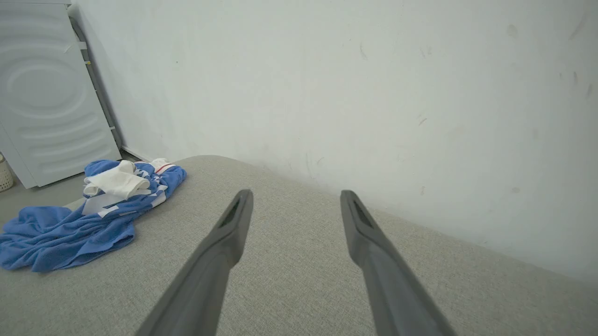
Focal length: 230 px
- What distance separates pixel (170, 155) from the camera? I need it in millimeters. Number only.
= 1081
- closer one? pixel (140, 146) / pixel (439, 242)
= pixel (439, 242)
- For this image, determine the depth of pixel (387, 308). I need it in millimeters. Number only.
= 60
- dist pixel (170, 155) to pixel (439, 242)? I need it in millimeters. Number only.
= 1115
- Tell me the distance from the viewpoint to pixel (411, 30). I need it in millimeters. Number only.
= 331
